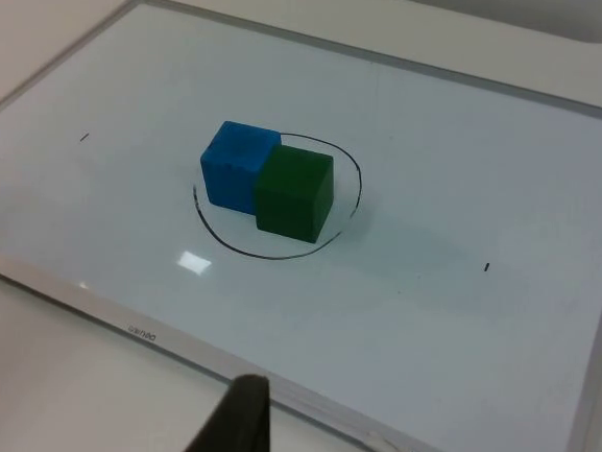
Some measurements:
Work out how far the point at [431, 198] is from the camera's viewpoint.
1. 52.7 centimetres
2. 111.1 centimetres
1
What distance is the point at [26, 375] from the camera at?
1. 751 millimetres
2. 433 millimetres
2
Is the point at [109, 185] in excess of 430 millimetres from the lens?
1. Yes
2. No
1
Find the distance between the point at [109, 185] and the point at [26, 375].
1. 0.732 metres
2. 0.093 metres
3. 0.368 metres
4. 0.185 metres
4
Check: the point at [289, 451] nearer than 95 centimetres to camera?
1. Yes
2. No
1
